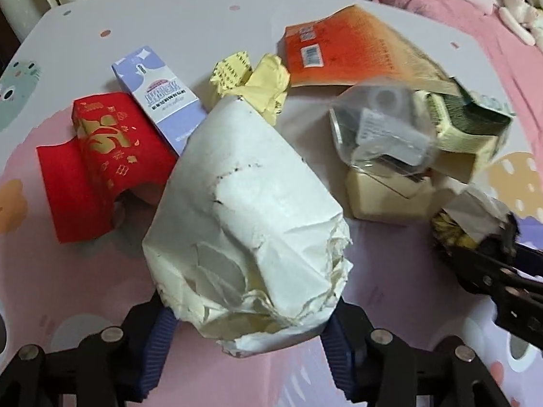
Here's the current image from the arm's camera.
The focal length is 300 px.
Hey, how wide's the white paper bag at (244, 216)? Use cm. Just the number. 6.7
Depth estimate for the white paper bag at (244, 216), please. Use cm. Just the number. 8.2
